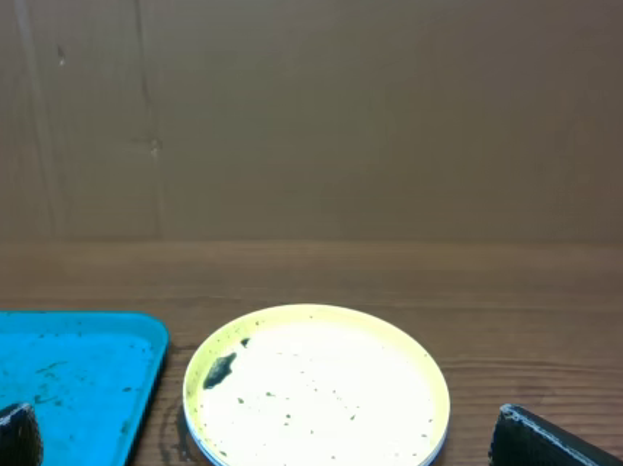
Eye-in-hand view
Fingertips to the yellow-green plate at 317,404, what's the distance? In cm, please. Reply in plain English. From the fingertips, the distance to the yellow-green plate at 317,404 comes to 25 centimeters.
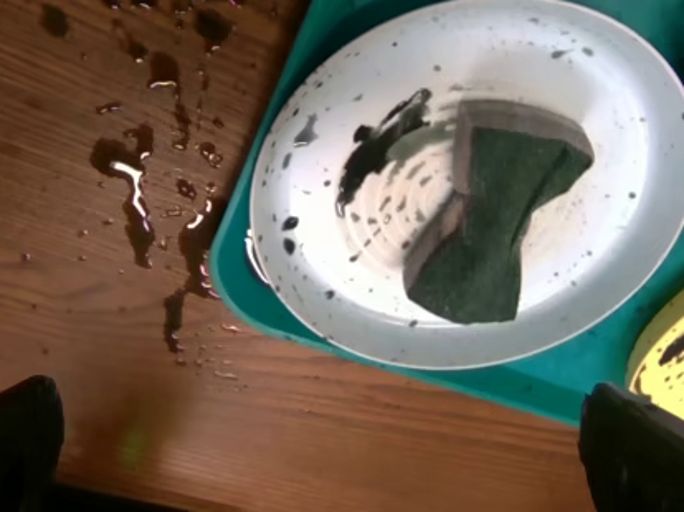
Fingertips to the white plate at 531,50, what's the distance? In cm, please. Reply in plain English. From the fingertips, the distance to the white plate at 531,50 comes to 17 centimeters.
